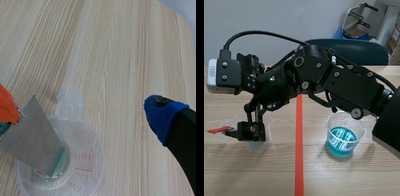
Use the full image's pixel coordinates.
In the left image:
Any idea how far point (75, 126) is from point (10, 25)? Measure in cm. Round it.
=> Approximately 23 cm.
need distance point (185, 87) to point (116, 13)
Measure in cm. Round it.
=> Approximately 28 cm.
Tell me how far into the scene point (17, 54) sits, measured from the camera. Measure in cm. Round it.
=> Approximately 27 cm.
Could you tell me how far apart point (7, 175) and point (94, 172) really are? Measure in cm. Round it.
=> Approximately 12 cm.
